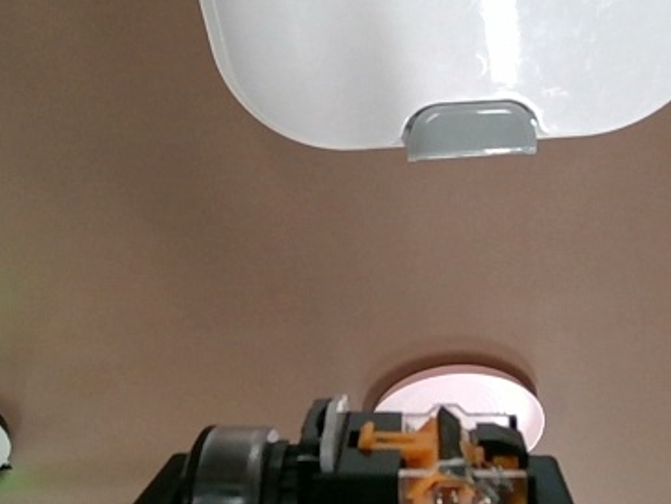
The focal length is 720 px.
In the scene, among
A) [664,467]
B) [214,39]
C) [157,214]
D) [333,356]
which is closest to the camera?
[214,39]

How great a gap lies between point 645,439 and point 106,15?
67.9 centimetres

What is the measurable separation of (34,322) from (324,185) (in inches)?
11.86

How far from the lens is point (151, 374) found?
2.338 feet

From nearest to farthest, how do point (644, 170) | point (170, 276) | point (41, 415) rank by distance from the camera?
point (644, 170)
point (170, 276)
point (41, 415)

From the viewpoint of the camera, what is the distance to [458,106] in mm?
335

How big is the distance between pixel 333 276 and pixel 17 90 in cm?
27.6

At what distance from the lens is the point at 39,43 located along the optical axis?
0.491 meters

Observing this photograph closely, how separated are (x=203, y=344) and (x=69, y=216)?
6.78 inches

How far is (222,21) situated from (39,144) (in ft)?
0.923

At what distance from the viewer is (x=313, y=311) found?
0.650m

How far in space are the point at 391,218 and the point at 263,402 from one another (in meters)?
0.265

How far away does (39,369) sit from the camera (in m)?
0.709

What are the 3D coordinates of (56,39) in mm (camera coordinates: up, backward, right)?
(140, -489, -182)

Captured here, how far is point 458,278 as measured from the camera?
620 mm

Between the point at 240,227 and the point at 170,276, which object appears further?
the point at 170,276

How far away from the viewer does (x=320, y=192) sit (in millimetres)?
564

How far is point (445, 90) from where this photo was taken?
12.98 inches

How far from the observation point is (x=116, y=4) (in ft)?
1.545

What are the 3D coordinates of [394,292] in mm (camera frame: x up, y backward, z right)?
(-36, -632, 53)

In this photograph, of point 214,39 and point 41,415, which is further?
point 41,415

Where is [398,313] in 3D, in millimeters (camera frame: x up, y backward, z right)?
(-55, -650, 58)

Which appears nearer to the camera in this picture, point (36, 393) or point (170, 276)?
point (170, 276)
